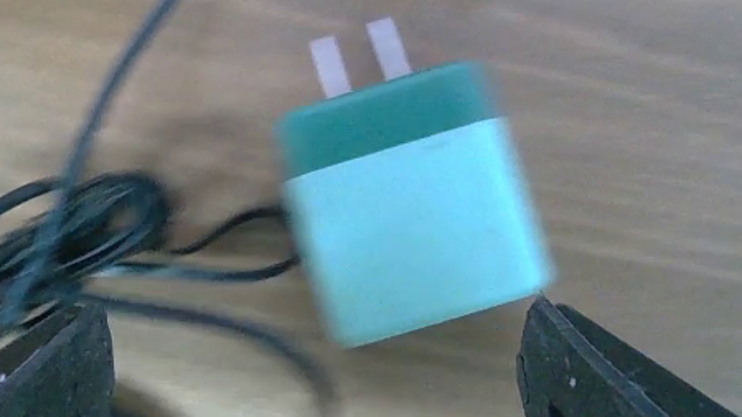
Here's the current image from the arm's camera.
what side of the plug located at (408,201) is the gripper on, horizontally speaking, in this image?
Left.
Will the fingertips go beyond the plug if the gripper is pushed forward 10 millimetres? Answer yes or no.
No.
